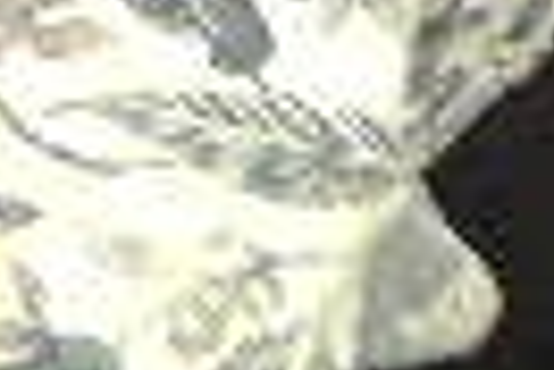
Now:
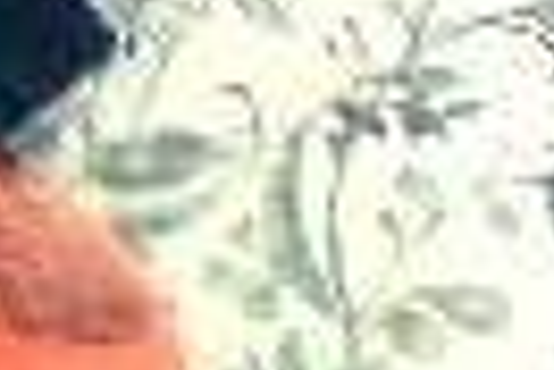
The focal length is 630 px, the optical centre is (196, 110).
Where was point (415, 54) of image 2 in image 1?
out of view
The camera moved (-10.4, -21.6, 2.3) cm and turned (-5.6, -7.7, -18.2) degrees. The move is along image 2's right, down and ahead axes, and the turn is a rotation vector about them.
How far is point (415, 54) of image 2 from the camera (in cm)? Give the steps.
In image 1: out of view, so can't triangulate
Depth by eye: about 25.0 cm
